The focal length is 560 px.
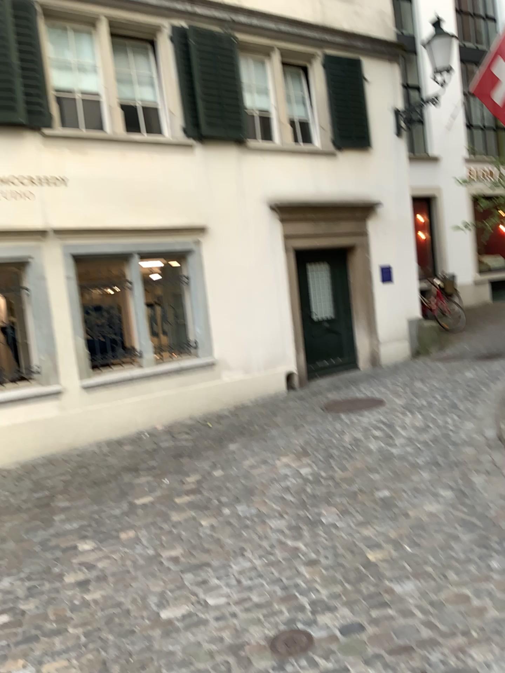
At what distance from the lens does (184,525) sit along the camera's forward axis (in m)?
3.70

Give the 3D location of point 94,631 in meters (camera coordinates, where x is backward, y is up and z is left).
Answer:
(-2.61, -1.38, 0.74)

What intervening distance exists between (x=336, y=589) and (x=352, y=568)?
208 mm

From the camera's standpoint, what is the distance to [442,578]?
2709mm

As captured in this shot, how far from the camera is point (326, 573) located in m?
2.85

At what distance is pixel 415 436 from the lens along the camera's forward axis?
4953mm

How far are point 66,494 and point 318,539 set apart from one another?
2380mm

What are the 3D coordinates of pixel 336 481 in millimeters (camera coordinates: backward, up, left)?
(-4148, -1082, -614)

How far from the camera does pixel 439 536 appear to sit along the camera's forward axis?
3117mm

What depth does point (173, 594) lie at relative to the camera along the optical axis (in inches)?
112

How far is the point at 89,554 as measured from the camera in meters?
3.44

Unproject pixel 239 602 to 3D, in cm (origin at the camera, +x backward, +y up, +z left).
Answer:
(-268, -128, 7)

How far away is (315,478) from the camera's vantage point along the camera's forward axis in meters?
4.27

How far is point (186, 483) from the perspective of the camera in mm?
4535
